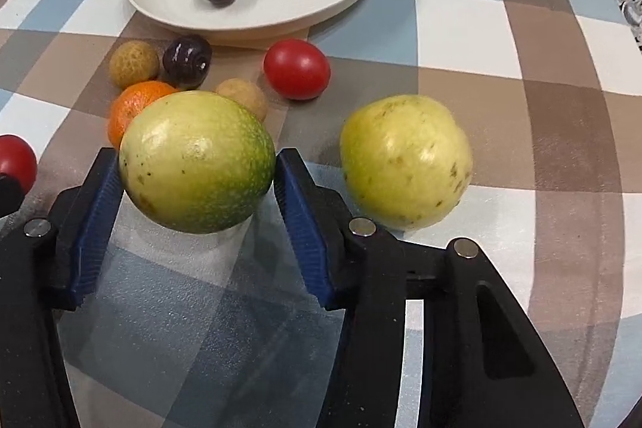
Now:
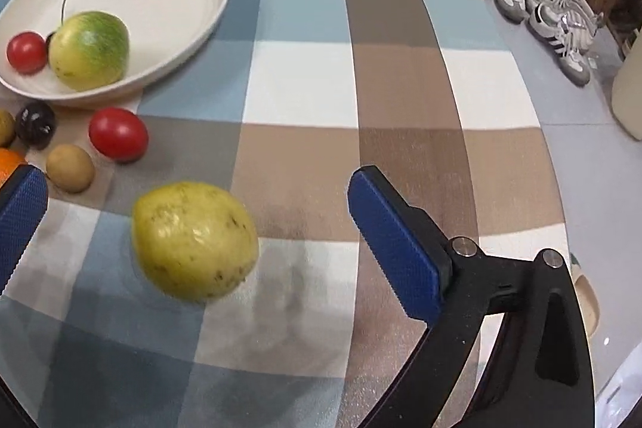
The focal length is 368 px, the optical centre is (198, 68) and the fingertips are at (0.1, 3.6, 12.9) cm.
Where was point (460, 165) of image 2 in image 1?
[605, 124]
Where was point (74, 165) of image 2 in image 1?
[251, 98]
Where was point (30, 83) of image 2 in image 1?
[181, 15]
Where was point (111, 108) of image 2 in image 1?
[290, 40]
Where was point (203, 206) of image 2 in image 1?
[429, 121]
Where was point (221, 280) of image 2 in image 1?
[438, 206]
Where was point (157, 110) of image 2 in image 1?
[327, 50]
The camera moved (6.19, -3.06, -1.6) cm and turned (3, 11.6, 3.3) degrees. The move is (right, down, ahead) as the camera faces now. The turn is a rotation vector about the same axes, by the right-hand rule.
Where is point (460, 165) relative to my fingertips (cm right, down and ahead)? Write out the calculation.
In image 1: (605, 124)
Lens distortion: too large to triangulate
Depth ≈ 17.1 cm
Right of the camera ≈ 15.5 cm
Down from the camera ≈ 5.7 cm
From the fingertips = (right, down, depth) - fingertips = (15.5, 5.7, 17.1) - (0.1, 3.6, 12.9) = (15.4, 2.1, 4.2) cm
If I closed now, would that point be between the fingertips? no
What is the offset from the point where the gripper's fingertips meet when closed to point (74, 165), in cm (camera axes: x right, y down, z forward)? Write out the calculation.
In image 1: (251, 98)
Lens distortion: too large to triangulate
Depth ≈ 20.1 cm
Right of the camera ≈ -7.2 cm
Down from the camera ≈ 5.6 cm
From the fingertips = (right, down, depth) - fingertips = (-7.2, 5.6, 20.1) - (0.1, 3.6, 12.9) = (-7.3, 2.0, 7.2) cm
If I closed now, would that point be between the fingertips? no
